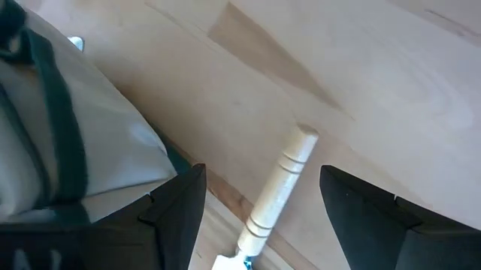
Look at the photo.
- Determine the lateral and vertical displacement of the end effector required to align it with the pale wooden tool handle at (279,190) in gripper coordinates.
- It's 1.4 cm right and 2.8 cm down.
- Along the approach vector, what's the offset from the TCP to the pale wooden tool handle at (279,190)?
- About 3.6 cm.
